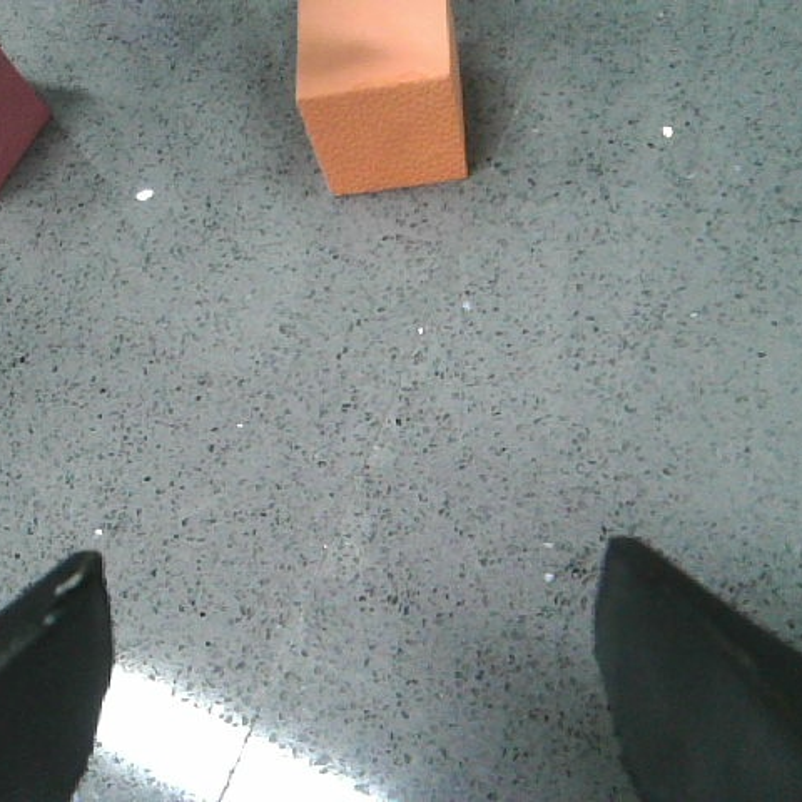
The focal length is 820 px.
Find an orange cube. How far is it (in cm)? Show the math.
Pixel: (380, 99)
Edge pixels: (298, 99), (460, 87)
Size in the image = sqrt((460 - 298)^2 + (99 - 87)^2) = 162 px
Actual size: about 6.1 cm
Distance from the camera = focal length * actual size / size in the image = 820 * 6.1 / 162 = 30.9 cm
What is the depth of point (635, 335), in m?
0.309
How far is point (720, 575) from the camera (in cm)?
26.9
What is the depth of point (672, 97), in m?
0.349
